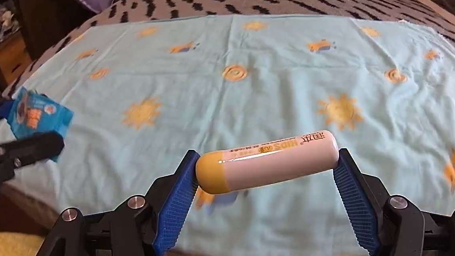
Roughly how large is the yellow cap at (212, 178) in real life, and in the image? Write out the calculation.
Real size ≈ 1.9 cm
Opposite edges: (207, 152), (215, 194)
Size in pixels = √((215 - 207)² + (194 - 152)²) = 43 px
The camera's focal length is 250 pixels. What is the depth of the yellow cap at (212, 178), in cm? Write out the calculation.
Depth = focal length × real size / size in pixels = 250 × 1.9 / 43 = 11.0 cm
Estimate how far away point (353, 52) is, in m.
0.458
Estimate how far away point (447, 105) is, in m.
0.319
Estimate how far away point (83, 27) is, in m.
0.687
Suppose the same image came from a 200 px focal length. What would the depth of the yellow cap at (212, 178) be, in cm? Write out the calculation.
Depth = focal length × real size / size in pixels = 200 × 1.9 / 43 = 8.8 cm
